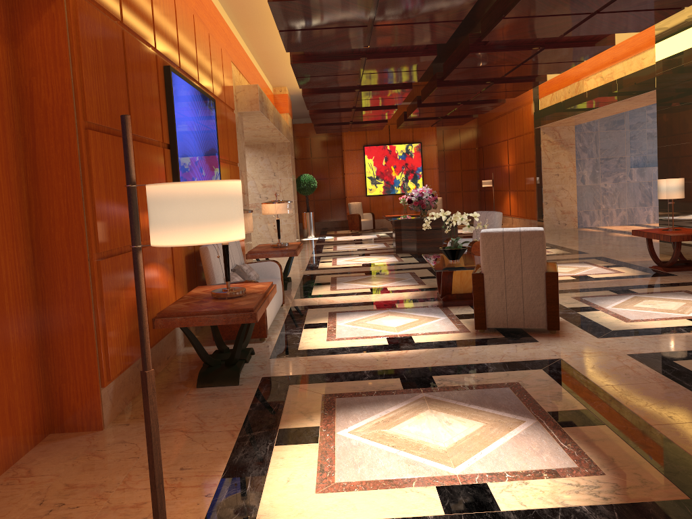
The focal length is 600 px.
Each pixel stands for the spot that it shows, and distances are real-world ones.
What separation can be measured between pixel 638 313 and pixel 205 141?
486cm

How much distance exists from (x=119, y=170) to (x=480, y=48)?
20.8ft

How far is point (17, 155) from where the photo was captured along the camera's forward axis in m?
3.49

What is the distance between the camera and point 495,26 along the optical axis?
24.2 feet

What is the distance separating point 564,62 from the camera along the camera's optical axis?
9958 mm

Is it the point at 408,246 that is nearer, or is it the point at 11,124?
the point at 11,124

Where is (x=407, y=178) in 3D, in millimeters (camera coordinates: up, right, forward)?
(1946, 2119, 20518)

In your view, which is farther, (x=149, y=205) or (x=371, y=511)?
(x=371, y=511)

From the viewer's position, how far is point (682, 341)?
4.85 meters

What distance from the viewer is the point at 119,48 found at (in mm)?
4251

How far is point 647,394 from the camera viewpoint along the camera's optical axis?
374cm

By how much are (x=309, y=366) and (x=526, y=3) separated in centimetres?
455

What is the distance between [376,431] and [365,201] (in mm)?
17370

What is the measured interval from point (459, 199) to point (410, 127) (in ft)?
15.4

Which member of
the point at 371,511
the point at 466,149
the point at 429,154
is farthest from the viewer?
the point at 466,149

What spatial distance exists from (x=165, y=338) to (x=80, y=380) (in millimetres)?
1408

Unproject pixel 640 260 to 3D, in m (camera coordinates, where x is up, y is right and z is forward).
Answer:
(-0.40, 4.67, 9.48)

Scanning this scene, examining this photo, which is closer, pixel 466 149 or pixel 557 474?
pixel 557 474

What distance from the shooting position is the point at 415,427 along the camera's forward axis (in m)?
3.44

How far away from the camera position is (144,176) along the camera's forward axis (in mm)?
4634

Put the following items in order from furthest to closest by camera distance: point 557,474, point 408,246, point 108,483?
point 408,246, point 108,483, point 557,474

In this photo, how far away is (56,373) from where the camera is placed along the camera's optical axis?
3.65m

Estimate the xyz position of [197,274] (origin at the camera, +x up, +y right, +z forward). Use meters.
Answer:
(-0.40, -1.52, 6.13)
